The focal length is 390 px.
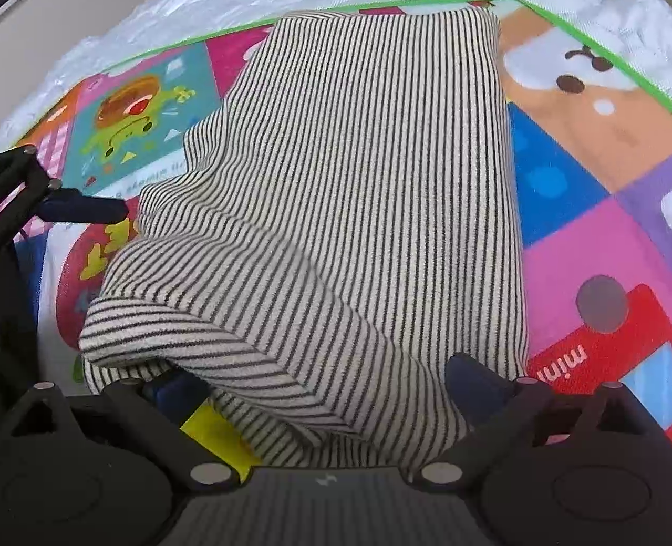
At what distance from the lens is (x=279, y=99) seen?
0.203 meters

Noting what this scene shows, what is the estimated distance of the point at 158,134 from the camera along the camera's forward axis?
11.82 inches

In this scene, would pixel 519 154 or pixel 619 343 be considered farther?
pixel 519 154

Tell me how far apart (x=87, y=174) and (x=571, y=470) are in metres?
0.394

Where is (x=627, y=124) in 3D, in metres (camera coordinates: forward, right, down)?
(0.186, 0.185, -0.092)

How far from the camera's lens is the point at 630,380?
0.132 meters

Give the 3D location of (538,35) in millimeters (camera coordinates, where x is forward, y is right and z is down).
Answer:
(244, 165, -190)

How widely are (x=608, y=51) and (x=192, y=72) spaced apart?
384 millimetres

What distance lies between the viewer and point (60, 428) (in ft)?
0.197

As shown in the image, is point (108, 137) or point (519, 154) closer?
point (519, 154)

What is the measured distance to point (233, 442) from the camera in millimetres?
160

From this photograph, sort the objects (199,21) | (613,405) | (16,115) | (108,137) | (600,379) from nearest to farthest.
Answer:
(613,405) < (600,379) < (108,137) < (199,21) < (16,115)

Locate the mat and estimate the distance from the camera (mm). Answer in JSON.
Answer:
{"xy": [637, 278], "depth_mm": 145}

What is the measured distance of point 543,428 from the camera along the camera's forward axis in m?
0.078

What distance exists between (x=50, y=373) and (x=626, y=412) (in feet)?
0.974

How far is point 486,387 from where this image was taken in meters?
0.103

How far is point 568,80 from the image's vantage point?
0.712 feet

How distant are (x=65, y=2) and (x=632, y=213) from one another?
1.790 m
